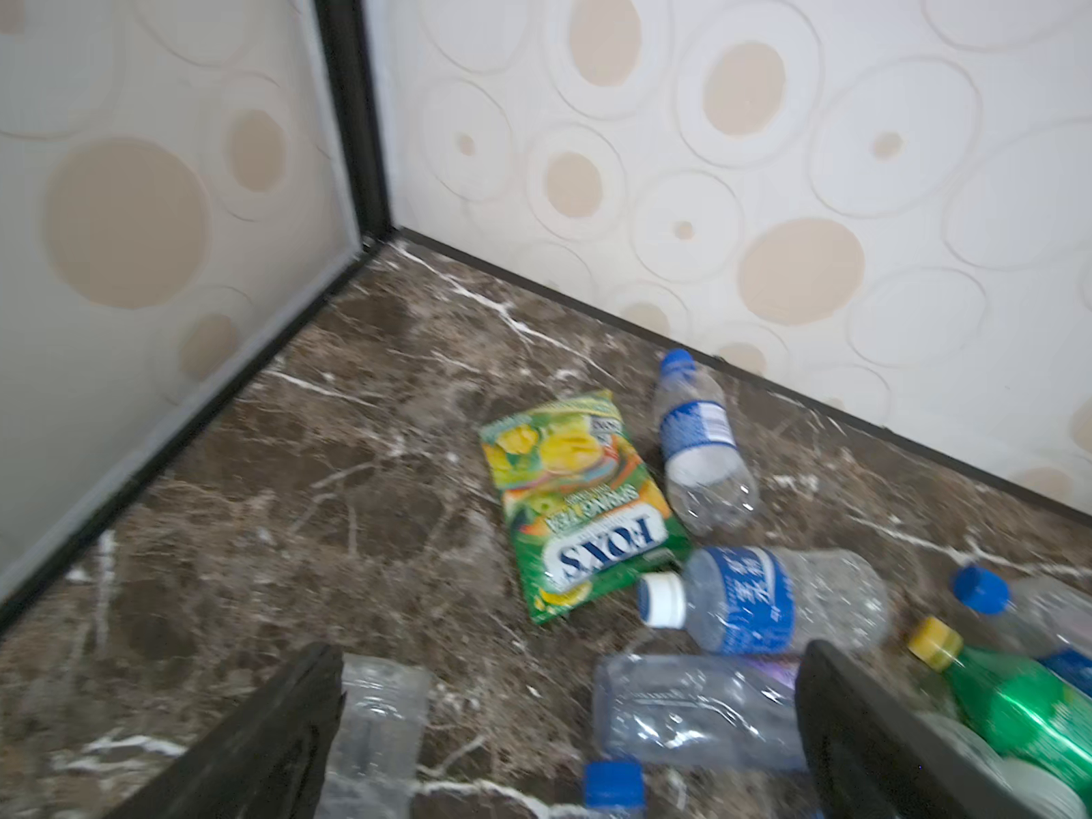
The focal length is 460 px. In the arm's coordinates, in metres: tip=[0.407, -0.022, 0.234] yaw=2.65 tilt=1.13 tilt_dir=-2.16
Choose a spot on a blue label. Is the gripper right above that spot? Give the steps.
Blue label: pixel (759, 592)
Going straight down, the gripper lands at: (483, 747)
Error right in the picture: about 0.157 m
Error up in the picture: about 0.071 m
Picture right, in the arm's axes = (cos(yaw), sin(yaw)) = (cos(2.65), sin(2.65)) = (-0.882, 0.472)
Picture up, in the arm's axes = (-sin(yaw), cos(yaw)) = (-0.472, -0.882)
Move = error right * picture right + error up * picture up = 0.157 * (-0.882, 0.472) + 0.071 * (-0.472, -0.882) = (-0.172, 0.011) m
New position = tip + move = (0.407, -0.022) + (-0.172, 0.011) = (0.235, -0.011) m
Distance to move = sqrt((-0.172)^2 + 0.011^2) = 0.172 m
Lined up (within 0.02 m)? 0.172 >= 0.02, so no
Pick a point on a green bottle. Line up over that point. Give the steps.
Green bottle: pixel (1037, 721)
Going straight down, the gripper lands at: (483, 747)
Error right in the picture: about 0.339 m
Error up in the picture: about 0.010 m
Picture right, in the arm's axes = (cos(yaw), sin(yaw)) = (cos(2.65), sin(2.65)) = (-0.882, 0.472)
Picture up, in the arm's axes = (-sin(yaw), cos(yaw)) = (-0.472, -0.882)
Move = error right * picture right + error up * picture up = 0.339 * (-0.882, 0.472) + 0.010 * (-0.472, -0.882) = (-0.304, 0.151) m
New position = tip + move = (0.407, -0.022) + (-0.304, 0.151) = (0.103, 0.129) m
Distance to move = sqrt((-0.304)^2 + 0.151^2) = 0.339 m
Lined up already (within 0.02 m)? 0.339 >= 0.02, so no
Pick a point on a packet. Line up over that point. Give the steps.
Packet: pixel (591, 521)
Going straight down, the gripper lands at: (483, 747)
Error right in the picture: about 0.063 m
Error up in the picture: about 0.124 m
Picture right, in the arm's axes = (cos(yaw), sin(yaw)) = (cos(2.65), sin(2.65)) = (-0.882, 0.472)
Picture up, in the arm's axes = (-sin(yaw), cos(yaw)) = (-0.472, -0.882)
Move = error right * picture right + error up * picture up = 0.063 * (-0.882, 0.472) + 0.124 * (-0.472, -0.882) = (-0.114, -0.080) m
New position = tip + move = (0.407, -0.022) + (-0.114, -0.080) = (0.293, -0.102) m
Distance to move = sqrt((-0.114)^2 + (-0.080)^2) = 0.139 m
Lined up already (within 0.02 m)? 0.139 >= 0.02, so no
